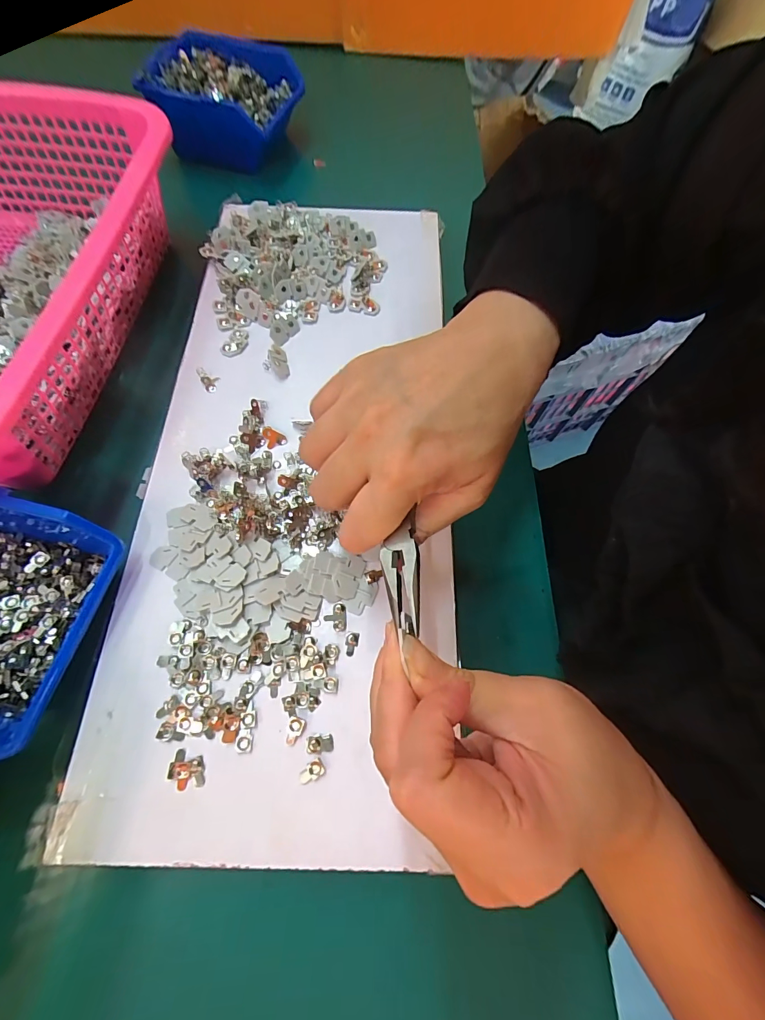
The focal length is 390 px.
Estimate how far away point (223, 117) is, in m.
0.39
